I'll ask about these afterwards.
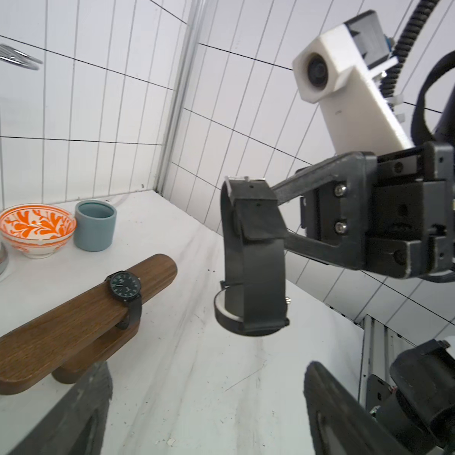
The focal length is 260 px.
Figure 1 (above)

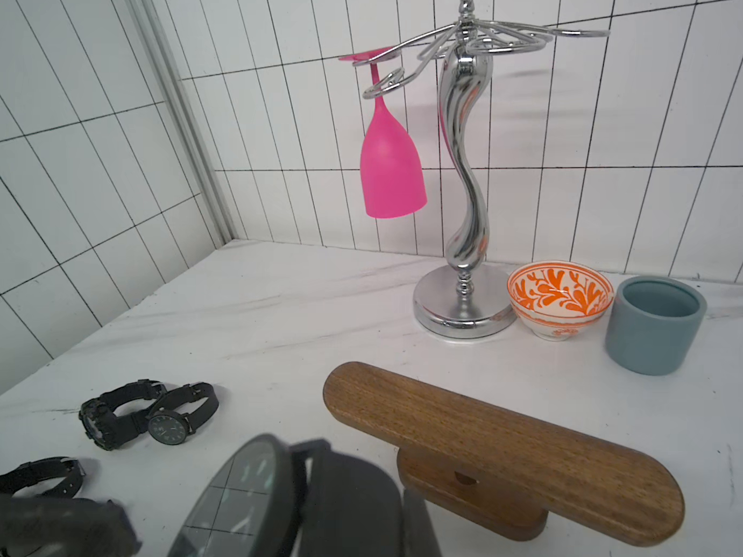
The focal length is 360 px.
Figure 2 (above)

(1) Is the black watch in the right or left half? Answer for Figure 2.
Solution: left
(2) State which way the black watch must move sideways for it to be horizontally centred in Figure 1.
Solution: right
